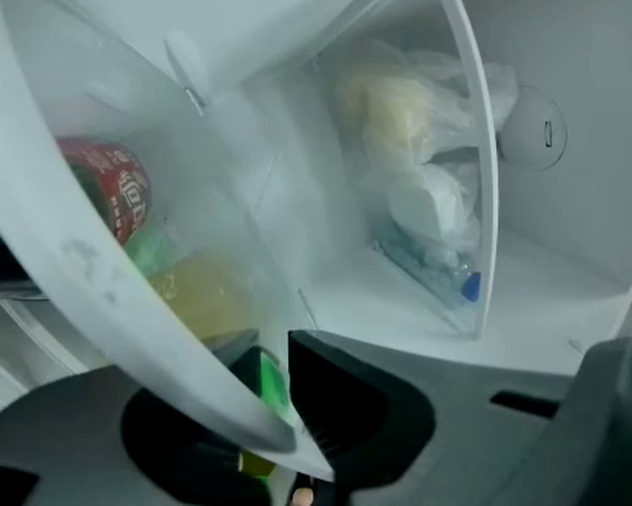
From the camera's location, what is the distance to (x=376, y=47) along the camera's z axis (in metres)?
0.267

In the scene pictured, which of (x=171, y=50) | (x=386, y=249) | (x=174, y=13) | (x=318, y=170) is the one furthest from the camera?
(x=386, y=249)

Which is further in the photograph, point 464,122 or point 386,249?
point 386,249

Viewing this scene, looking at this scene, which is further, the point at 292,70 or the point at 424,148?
the point at 292,70

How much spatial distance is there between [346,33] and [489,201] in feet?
0.818

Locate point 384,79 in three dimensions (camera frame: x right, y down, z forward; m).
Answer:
(0.089, -0.199, 0.230)

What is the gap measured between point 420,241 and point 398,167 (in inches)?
4.66

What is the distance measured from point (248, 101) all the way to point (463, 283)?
42.7cm

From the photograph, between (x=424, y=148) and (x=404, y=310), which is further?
(x=404, y=310)

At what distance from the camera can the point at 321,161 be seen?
40.4cm

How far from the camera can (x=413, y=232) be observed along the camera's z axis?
35.1cm

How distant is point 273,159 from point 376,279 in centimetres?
29.4

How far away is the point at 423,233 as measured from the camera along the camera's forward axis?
32.9 centimetres

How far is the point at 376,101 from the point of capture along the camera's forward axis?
0.829 feet

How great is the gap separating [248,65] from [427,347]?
17.41 inches

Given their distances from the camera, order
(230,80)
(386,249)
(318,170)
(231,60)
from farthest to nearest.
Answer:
(386,249) → (318,170) → (230,80) → (231,60)

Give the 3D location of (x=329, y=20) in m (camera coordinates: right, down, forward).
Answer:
(0.025, -0.237, 0.174)

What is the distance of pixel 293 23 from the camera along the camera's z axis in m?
0.151

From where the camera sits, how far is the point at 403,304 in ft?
1.285

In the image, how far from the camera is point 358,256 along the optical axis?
517 mm

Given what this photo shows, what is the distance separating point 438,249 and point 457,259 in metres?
0.032

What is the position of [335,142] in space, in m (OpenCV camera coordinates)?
(0.040, -0.199, 0.397)

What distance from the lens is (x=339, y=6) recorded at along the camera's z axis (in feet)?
0.482
